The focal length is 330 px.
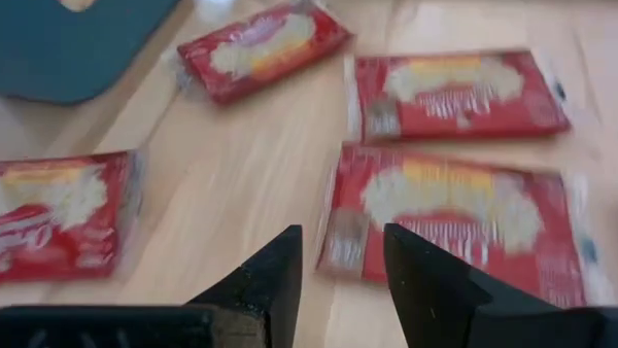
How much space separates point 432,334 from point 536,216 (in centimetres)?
18.9

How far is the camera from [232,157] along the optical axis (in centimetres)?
28.0

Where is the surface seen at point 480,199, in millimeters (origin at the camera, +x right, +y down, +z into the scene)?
(117, 17, 227)

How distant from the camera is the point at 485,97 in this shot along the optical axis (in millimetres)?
275

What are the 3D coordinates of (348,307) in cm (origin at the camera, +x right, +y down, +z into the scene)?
(2.5, 8.4, 20.8)

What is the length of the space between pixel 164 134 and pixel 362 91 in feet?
0.596

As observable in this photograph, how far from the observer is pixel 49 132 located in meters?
0.315

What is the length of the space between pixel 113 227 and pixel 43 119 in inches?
6.81

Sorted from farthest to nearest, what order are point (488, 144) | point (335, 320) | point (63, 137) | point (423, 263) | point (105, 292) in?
point (63, 137)
point (488, 144)
point (105, 292)
point (335, 320)
point (423, 263)

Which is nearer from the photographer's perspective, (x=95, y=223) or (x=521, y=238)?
(x=521, y=238)

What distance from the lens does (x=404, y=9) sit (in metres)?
0.373

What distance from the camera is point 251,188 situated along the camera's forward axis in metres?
0.261

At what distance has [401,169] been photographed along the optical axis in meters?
0.245

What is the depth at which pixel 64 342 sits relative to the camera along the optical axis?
0.036 metres

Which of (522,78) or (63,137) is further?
(63,137)

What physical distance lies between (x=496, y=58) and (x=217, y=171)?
0.267m

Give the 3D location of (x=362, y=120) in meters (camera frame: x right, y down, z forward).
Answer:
(0.045, -0.045, 0.282)

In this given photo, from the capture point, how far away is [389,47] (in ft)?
1.117

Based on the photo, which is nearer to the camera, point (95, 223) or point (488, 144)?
point (95, 223)

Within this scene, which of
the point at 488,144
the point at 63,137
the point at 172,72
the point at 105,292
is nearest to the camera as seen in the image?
the point at 105,292

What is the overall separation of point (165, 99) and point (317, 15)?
0.584ft

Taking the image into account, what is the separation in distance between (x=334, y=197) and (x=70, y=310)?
0.682 ft

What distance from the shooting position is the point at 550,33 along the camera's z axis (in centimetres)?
33.2
